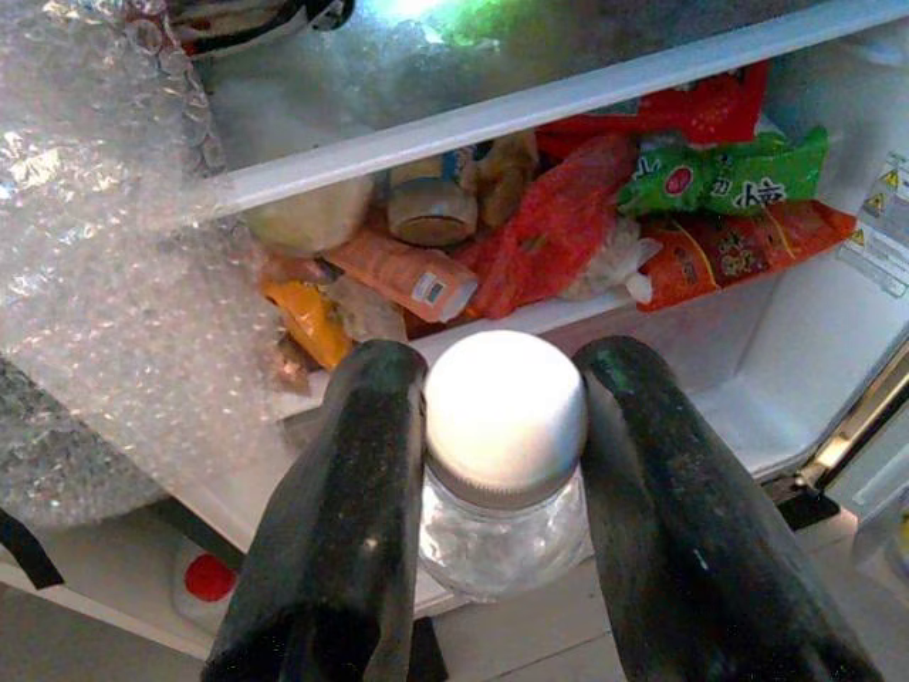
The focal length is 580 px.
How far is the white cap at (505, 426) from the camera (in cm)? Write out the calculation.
Real span: about 2.6 cm
Edge pixels: (505, 331), (505, 507)
Span in pixels = 507 - 331 = 176 px
Distance from the camera = focal length * real span / span in pixels = 580 * 2.6 / 176 = 8.6 cm
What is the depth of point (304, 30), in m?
0.494
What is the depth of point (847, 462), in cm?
65.0
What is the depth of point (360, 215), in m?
0.497
